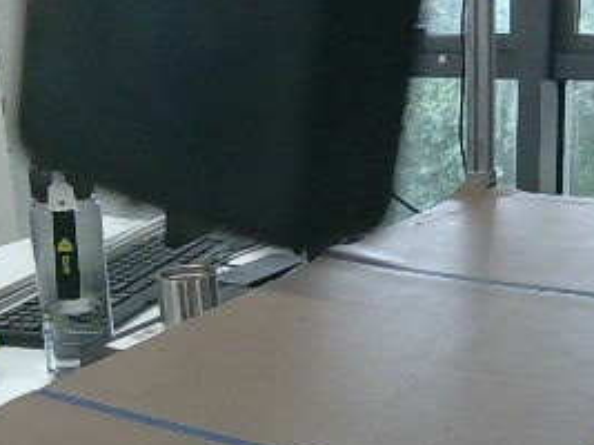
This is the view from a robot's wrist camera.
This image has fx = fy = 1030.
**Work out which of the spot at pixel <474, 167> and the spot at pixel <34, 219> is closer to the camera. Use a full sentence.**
Of the two, the spot at pixel <474, 167> and the spot at pixel <34, 219>, the one nearest the camera is the spot at pixel <34, 219>.

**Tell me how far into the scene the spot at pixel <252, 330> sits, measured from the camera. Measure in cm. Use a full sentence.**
In camera coordinates, the spot at pixel <252, 330> has a depth of 89.1 centimeters.

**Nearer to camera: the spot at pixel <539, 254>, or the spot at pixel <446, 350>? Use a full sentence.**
Of the spot at pixel <446, 350> and the spot at pixel <539, 254>, the one nearer the lens is the spot at pixel <446, 350>.

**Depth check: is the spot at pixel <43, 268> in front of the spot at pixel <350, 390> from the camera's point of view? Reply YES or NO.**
NO

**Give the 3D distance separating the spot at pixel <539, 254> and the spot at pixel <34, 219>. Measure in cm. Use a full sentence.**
The actual distance between the spot at pixel <539, 254> and the spot at pixel <34, 219> is close to 52.0 centimeters.

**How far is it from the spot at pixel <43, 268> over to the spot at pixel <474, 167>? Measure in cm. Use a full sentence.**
The distance of the spot at pixel <43, 268> from the spot at pixel <474, 167> is about 63.5 centimeters.

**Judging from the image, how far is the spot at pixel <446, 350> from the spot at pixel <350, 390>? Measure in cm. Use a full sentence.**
The 3D distance between the spot at pixel <446, 350> and the spot at pixel <350, 390> comes to 10.6 centimeters.

